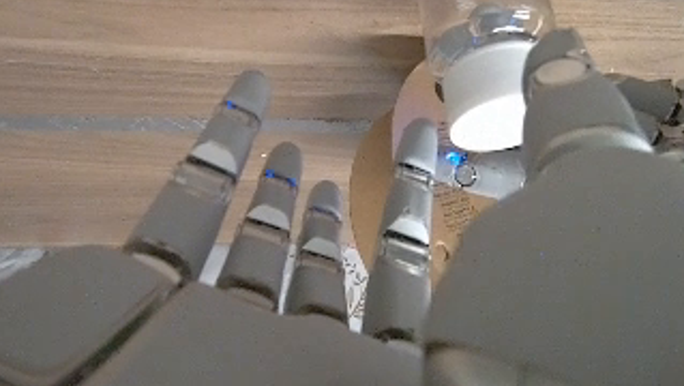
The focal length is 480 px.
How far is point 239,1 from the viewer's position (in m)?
0.30

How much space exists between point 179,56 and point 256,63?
52 mm

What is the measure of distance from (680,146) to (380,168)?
16.7 centimetres

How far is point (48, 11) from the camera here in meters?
0.30

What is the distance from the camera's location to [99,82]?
0.36 meters

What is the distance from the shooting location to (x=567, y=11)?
318 mm

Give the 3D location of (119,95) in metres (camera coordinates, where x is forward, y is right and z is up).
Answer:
(0.371, -0.166, 0.067)

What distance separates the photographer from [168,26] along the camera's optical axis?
1.043 ft

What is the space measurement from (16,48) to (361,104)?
0.784ft

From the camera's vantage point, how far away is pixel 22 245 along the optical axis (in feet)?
1.95

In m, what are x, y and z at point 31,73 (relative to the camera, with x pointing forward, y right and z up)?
(0.350, -0.216, 0.076)

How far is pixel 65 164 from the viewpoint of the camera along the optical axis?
1.471 ft

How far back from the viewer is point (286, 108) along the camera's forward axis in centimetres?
39.3

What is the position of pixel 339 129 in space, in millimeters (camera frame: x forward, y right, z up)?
(422, -1, 51)

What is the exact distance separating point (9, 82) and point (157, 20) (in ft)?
0.43

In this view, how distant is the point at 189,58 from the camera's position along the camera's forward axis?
343 mm

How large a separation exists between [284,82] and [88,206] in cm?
28.2

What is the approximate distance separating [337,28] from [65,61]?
0.615 feet
